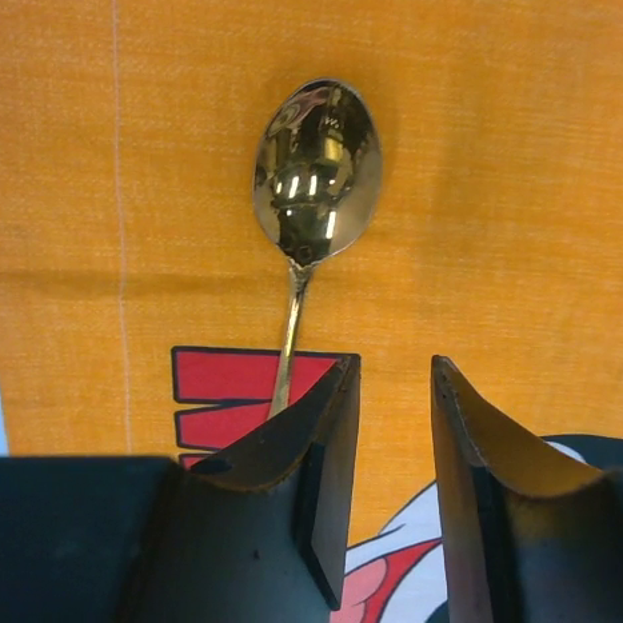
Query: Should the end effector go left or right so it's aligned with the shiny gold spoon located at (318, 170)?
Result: left
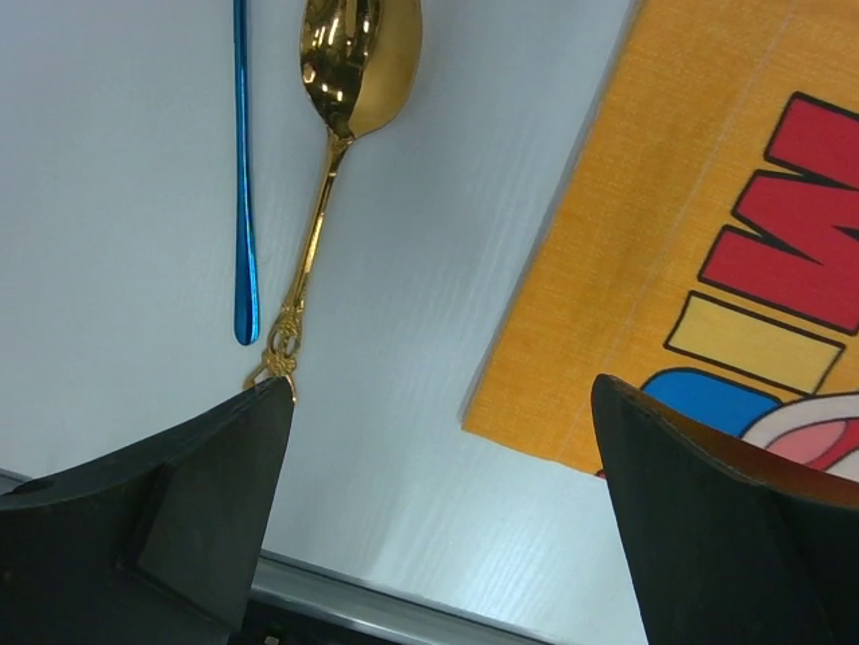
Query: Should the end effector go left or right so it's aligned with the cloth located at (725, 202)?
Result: right
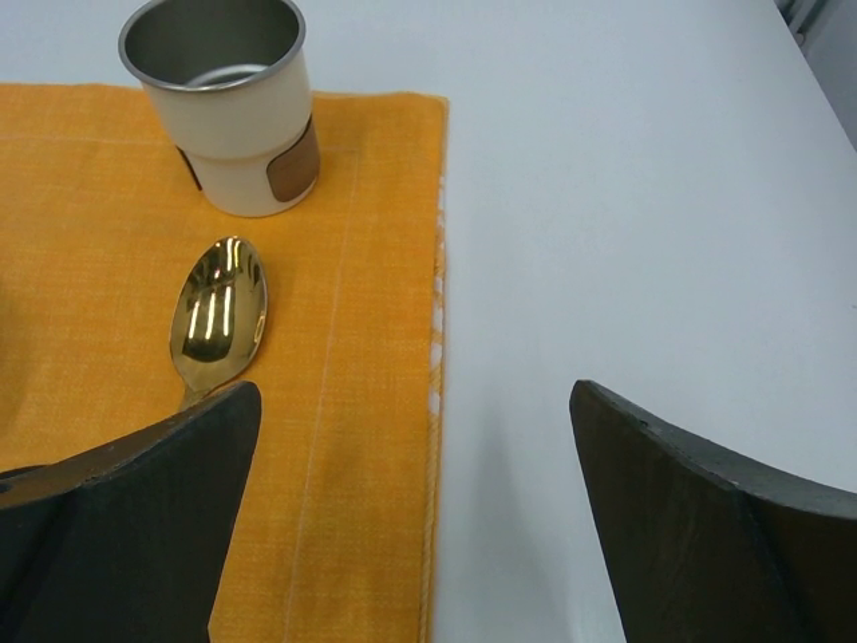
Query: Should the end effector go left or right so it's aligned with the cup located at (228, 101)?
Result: left
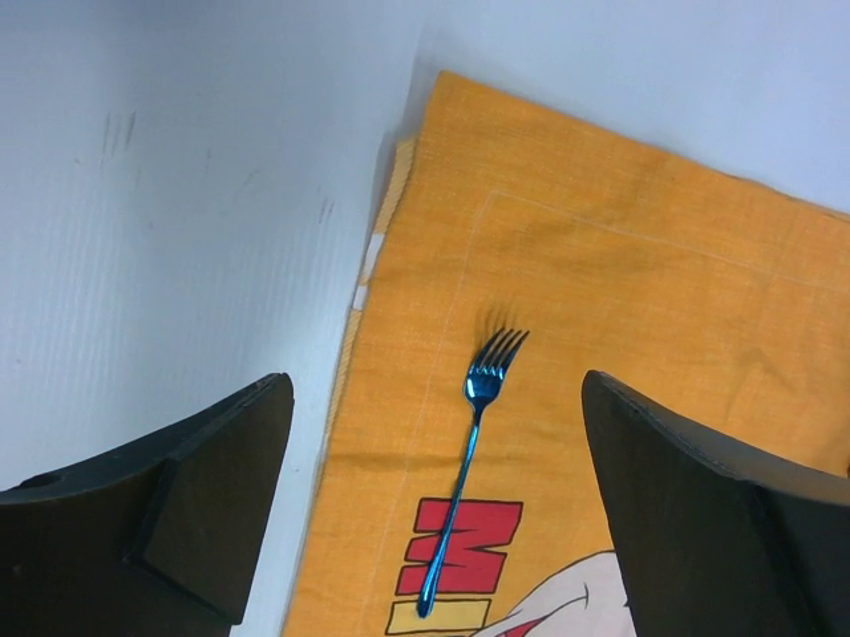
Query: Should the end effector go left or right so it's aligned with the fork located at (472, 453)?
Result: right
